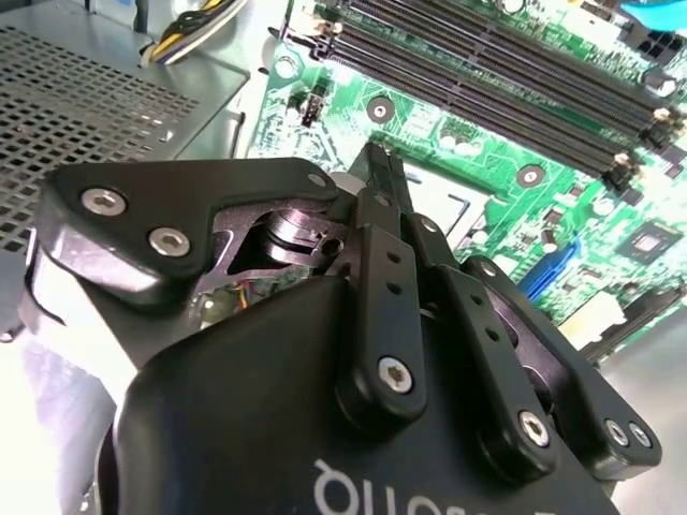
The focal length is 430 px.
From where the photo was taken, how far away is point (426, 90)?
0.568ft

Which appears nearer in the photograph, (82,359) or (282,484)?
(282,484)

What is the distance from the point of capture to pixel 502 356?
8.7cm

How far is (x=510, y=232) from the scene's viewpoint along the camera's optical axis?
0.218m

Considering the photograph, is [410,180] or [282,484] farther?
[410,180]

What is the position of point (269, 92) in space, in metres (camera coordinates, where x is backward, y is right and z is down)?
(-0.188, -0.032, -0.072)

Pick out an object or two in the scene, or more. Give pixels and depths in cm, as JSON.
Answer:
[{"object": "motherboard", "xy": [514, 129], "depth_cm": 17.9}]

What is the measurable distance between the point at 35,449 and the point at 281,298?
85mm

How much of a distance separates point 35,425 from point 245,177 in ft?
0.259

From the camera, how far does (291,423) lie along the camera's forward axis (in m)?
0.062

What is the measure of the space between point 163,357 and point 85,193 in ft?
0.111

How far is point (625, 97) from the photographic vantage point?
0.542 feet

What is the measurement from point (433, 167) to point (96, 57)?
0.146 metres

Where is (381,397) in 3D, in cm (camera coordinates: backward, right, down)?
(-6.5, 0.6, 2.2)

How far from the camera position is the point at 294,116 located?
18.1 cm

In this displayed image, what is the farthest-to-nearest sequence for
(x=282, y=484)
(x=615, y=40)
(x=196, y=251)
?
(x=615, y=40), (x=196, y=251), (x=282, y=484)

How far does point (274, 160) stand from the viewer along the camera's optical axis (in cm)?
11.8

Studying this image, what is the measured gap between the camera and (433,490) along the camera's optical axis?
0.064 m
